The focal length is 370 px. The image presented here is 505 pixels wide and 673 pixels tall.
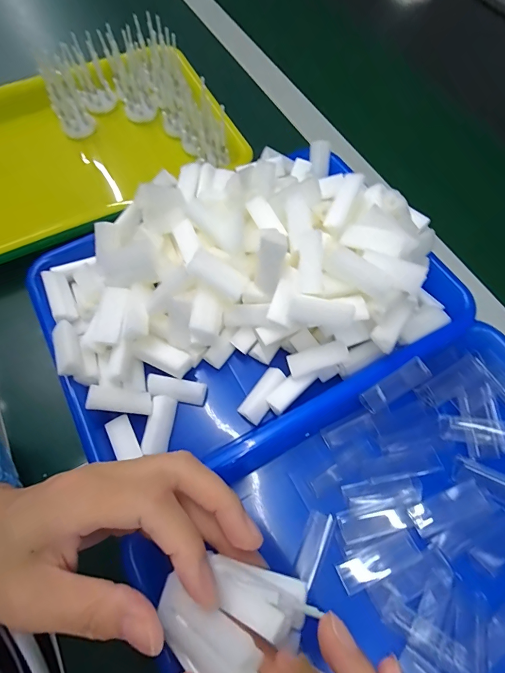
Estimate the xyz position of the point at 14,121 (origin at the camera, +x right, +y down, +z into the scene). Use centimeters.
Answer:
(-28.1, -25.4, 43.2)

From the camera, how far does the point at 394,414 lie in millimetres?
288

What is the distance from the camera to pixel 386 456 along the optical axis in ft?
0.90

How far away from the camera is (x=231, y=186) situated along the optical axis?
0.31 metres

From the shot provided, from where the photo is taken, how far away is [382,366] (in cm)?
28.6

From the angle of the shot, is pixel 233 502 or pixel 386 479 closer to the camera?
pixel 233 502

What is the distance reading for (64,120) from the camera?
0.41 m

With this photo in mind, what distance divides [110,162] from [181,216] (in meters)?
0.24

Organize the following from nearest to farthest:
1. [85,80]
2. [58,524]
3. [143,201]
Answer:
1. [58,524]
2. [143,201]
3. [85,80]

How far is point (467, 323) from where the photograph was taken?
0.994 feet

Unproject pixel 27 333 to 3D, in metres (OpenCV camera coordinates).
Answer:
(-0.213, -0.003, 0.345)

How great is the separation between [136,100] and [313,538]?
479mm

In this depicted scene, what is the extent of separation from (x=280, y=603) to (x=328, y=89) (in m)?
2.05

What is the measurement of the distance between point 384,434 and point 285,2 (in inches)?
68.89

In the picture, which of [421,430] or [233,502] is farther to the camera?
[421,430]

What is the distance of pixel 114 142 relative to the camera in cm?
43.7

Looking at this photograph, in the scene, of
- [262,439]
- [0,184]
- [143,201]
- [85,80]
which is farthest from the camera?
[0,184]

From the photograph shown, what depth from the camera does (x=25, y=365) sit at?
335 mm

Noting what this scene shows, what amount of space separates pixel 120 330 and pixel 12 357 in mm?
130

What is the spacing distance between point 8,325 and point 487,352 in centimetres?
42.4

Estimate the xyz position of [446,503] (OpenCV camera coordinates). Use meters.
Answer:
(0.139, 0.120, 0.263)

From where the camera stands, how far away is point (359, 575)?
234 mm

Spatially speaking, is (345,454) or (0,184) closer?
(345,454)
